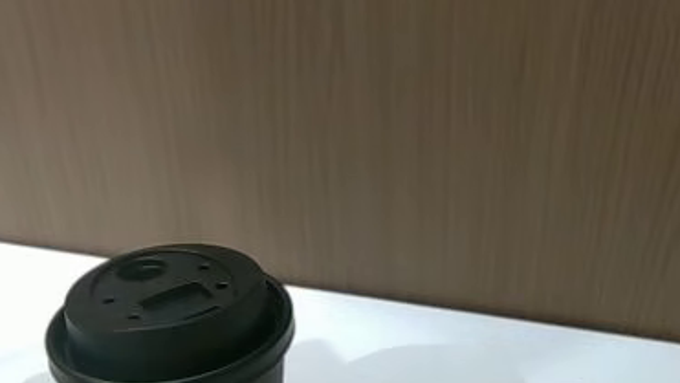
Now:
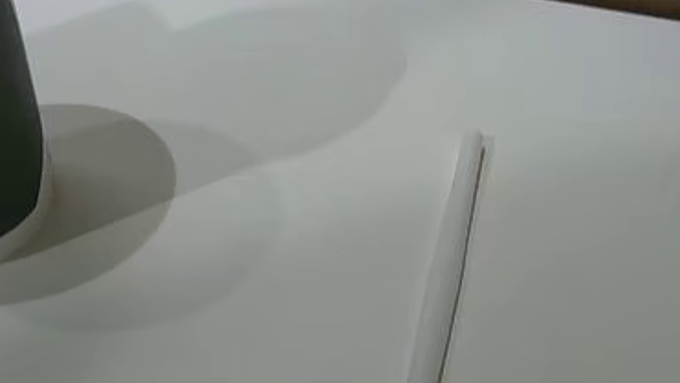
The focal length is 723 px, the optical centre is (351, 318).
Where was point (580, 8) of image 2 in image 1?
[653, 340]
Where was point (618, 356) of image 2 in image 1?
out of view
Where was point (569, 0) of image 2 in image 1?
[644, 335]
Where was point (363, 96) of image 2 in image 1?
out of view
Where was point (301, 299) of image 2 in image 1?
out of view
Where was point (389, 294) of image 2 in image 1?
out of view
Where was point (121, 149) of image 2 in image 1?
out of view
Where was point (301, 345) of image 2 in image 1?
out of view
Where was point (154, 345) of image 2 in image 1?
out of view
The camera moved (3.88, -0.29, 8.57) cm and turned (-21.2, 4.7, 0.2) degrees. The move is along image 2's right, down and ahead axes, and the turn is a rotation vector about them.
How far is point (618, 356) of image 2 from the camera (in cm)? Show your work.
Match in image 1: out of view, so can't triangulate
Depth by eye ~ 21.5 cm
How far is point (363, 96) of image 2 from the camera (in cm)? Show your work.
Match in image 1: out of view, so can't triangulate
Depth by eye ~ 28.2 cm
